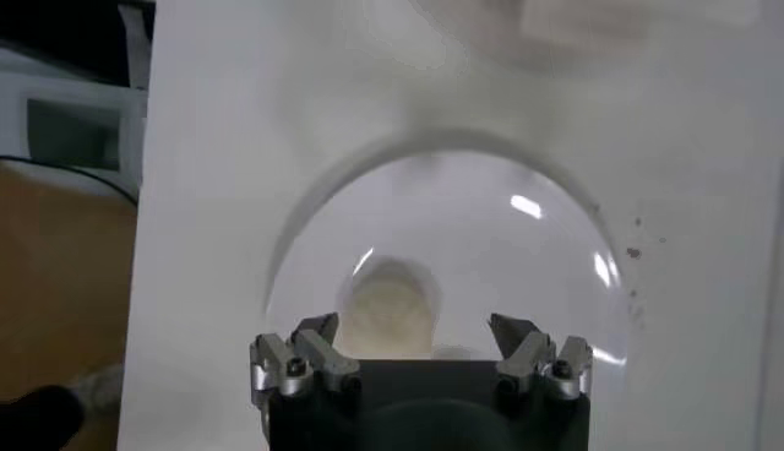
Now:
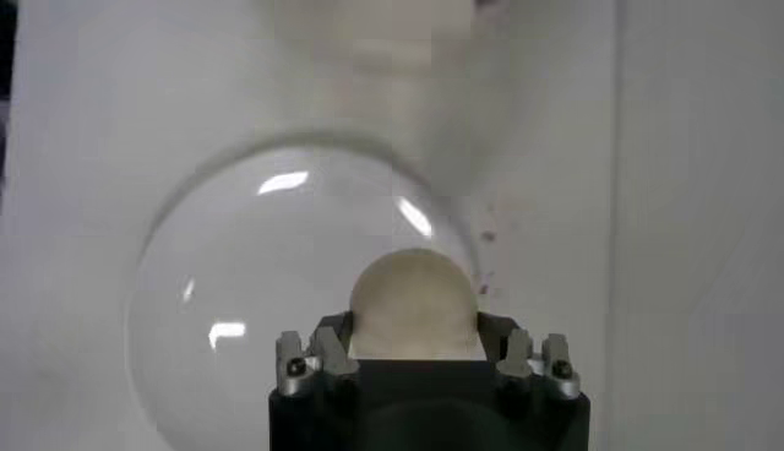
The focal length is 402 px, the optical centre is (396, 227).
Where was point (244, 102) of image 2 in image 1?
[374, 97]
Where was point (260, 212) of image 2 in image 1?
[391, 222]
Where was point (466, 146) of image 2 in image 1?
[614, 149]
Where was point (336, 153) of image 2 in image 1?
[475, 157]
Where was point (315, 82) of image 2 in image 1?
[452, 75]
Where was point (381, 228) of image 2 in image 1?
[522, 242]
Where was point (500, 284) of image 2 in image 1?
[644, 303]
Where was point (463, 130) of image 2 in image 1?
[612, 131]
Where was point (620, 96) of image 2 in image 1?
out of view
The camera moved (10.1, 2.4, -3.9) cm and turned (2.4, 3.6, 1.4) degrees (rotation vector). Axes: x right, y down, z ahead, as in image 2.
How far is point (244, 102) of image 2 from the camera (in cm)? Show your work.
Same point in image 1: (374, 97)
Lens distortion: small
Without the rotation = (374, 97) rotated by (-2.4, -3.6, -1.4) degrees = (346, 116)
Shift in x = 346 - 244 = 102 px
Pixels from centre = 346 - 396 = -50 px
Depth = (focal length × move right - pixels from centre × move ahead) / shift = (402 × 10.1 - (-50) × (-3.9)) / 102 = (4060.2 - 195) / 102 = 3865.2 / 102 = 37.9 cm
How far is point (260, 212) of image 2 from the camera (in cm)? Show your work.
Same point in image 1: (391, 222)
Lens distortion: small
Without the rotation = (391, 222) rotated by (-2.4, -3.6, -1.4) degrees = (366, 239)
Shift in x = 366 - 260 = 106 px
Pixels from centre = 366 - 396 = -30 px
Depth = (focal length × move right - pixels from centre × move ahead) / shift = (402 × 10.1 - (-30) × (-3.9)) / 106 = (4060.2 - 117) / 106 = 3943.2 / 106 = 37.2 cm
